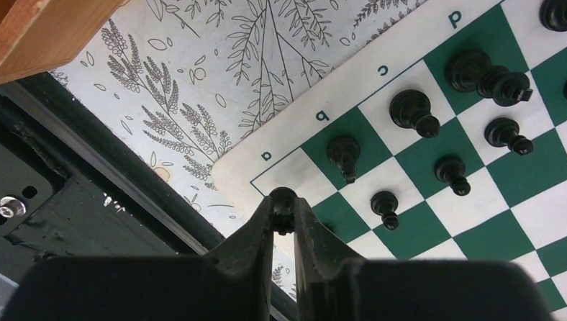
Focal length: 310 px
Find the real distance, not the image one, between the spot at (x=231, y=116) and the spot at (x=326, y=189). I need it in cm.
6.9 cm
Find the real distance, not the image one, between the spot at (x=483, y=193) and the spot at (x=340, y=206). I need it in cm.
8.3 cm
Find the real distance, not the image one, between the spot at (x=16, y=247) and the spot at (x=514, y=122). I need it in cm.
31.6 cm
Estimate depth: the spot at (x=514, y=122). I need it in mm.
154 mm
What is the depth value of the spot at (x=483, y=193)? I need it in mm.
179 mm
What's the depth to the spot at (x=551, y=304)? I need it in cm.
22.0 cm
